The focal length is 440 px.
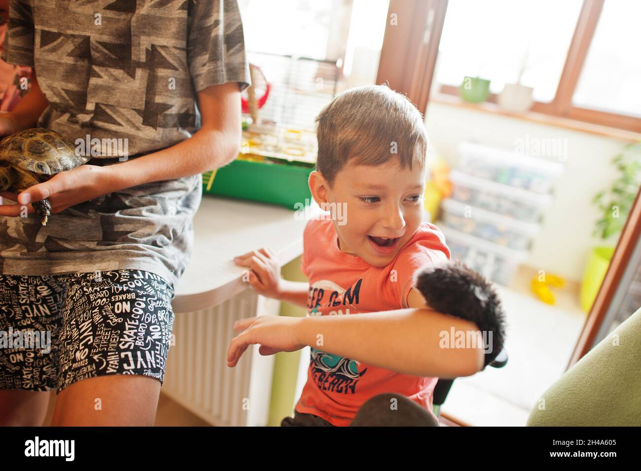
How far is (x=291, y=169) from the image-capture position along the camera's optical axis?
1204 mm

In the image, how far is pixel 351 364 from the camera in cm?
79

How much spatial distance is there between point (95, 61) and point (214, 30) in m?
0.23

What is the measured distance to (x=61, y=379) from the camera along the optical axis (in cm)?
66

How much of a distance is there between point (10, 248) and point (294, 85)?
0.81 meters

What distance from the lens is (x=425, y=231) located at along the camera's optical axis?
735mm

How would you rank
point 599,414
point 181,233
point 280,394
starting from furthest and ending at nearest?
point 280,394 → point 181,233 → point 599,414

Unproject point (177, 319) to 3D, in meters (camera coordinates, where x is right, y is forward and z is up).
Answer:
(-0.43, 1.32, -0.25)

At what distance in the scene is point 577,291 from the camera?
8.55 ft

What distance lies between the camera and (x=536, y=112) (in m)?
2.60

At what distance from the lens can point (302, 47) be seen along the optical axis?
4.87 feet

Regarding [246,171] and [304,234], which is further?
[246,171]

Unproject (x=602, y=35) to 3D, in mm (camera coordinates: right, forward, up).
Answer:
(1486, 2307, 1056)

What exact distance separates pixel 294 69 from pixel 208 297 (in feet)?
2.31

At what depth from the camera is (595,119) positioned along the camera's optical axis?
8.07ft

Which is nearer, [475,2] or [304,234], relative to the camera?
[304,234]

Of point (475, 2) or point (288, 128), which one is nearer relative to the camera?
point (288, 128)

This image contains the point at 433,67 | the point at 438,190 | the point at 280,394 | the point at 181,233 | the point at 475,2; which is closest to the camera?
the point at 181,233

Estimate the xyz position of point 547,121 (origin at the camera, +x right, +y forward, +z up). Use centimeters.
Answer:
(127, 244, 63)

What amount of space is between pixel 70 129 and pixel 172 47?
25 centimetres

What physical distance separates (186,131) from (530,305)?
220 centimetres

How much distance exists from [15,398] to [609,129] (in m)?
2.81

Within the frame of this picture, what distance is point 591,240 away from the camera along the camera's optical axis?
254 cm
